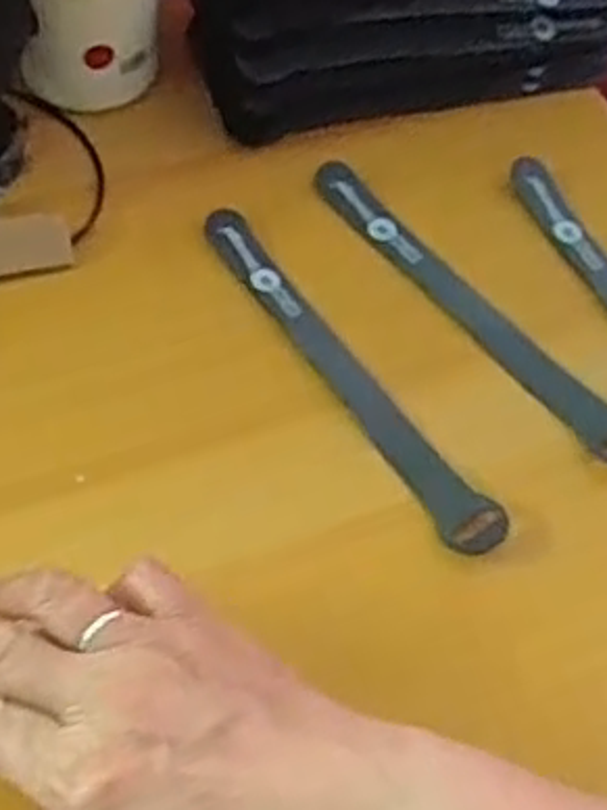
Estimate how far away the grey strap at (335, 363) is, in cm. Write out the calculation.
Opposite edges: (204, 222), (495, 548)
Actual size ~ 18.4 cm
Apparent size = sqrt((495 - 204)**2 + (548 - 222)**2) = 437 px
Focal length ~ 1180 px
Depth = focal length * actual size / apparent size = 1180 * 18.4 / 437 = 49.7 cm
